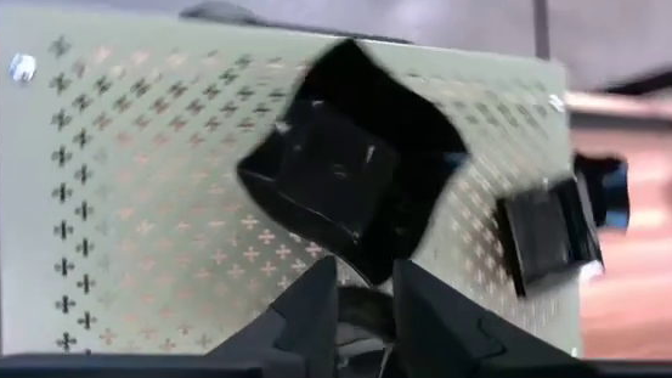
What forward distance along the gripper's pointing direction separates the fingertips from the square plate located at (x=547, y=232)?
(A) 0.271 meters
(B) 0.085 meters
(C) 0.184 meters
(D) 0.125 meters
D

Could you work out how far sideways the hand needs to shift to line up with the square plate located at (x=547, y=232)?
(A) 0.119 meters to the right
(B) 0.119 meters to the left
A

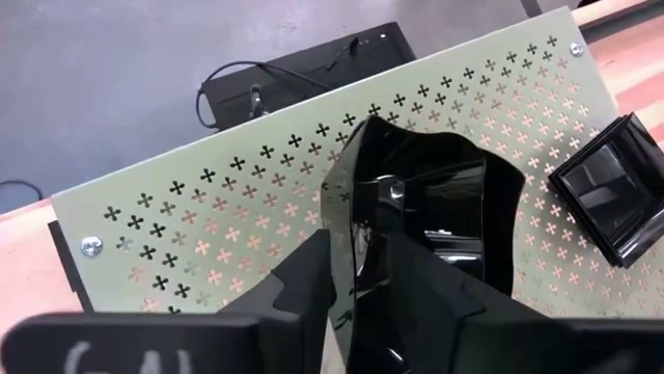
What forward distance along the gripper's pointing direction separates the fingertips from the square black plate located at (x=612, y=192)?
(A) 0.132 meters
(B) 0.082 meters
B

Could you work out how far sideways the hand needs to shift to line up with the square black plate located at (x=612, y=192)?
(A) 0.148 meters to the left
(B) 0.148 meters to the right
B

